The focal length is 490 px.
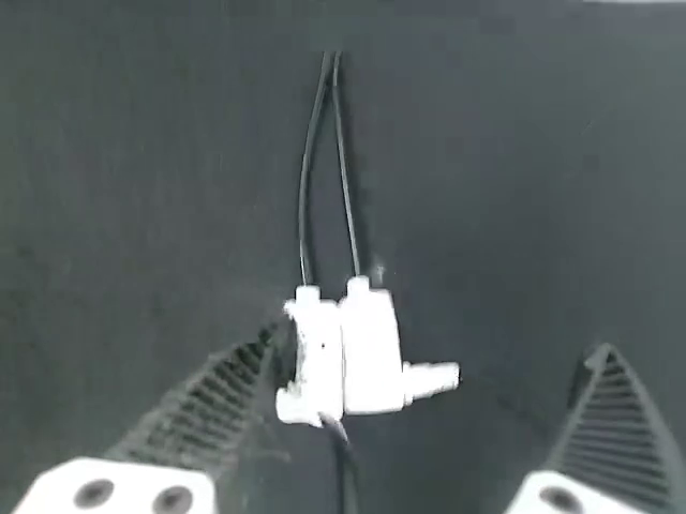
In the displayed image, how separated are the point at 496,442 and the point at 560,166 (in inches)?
5.98

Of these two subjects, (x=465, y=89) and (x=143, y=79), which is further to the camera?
(x=465, y=89)

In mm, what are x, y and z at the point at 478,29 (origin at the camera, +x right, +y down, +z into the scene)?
(81, -127, 281)

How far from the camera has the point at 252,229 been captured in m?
0.24

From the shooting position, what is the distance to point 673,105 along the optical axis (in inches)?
11.58

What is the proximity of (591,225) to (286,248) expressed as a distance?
0.550ft

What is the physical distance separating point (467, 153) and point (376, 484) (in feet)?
0.57

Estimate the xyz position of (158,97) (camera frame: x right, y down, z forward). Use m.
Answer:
(-0.090, -0.076, 0.244)

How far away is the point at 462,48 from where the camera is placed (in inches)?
10.87

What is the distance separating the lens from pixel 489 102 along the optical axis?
0.894 feet

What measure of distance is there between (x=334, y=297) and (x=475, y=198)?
0.304 ft

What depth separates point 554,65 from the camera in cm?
28.4

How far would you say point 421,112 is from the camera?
26.5cm

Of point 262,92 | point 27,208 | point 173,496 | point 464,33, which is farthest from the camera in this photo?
point 464,33

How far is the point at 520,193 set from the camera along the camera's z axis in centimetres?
26.5

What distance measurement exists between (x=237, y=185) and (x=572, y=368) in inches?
7.67

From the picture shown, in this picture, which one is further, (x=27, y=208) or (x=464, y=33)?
(x=464, y=33)

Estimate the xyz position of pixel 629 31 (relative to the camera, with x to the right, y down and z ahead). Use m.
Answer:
(0.180, -0.135, 0.299)

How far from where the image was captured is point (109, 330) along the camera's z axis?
0.725 feet

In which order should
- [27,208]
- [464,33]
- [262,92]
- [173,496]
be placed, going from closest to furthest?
[173,496], [27,208], [262,92], [464,33]

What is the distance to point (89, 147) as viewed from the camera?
23.4cm

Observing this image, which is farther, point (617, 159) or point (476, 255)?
point (617, 159)

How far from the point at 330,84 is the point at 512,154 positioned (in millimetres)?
107
